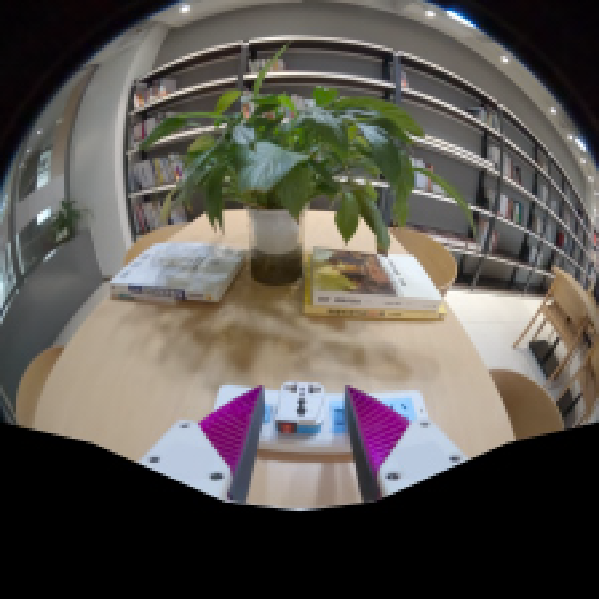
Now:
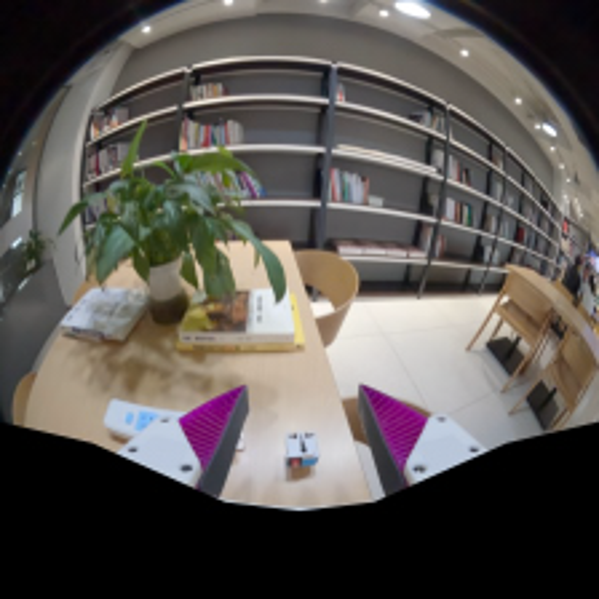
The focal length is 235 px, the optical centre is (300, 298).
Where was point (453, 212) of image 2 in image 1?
[506, 209]
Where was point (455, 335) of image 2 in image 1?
[504, 332]
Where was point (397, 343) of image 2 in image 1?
hidden
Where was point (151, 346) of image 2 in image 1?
[261, 310]
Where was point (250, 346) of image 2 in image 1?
[395, 312]
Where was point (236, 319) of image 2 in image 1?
[379, 281]
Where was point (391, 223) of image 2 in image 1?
[450, 212]
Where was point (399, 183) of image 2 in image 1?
[459, 173]
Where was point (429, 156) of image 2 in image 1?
[485, 151]
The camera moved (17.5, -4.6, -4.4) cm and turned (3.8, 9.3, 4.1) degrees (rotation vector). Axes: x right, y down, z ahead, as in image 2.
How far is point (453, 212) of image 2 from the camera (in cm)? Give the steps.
Same point in image 1: (506, 209)
Lens distortion: too large to triangulate
Depth by eye ≈ 182.6 cm
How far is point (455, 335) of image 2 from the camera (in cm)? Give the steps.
Same point in image 1: (504, 332)
Lens distortion: too large to triangulate
Depth by eye ≈ 162.1 cm
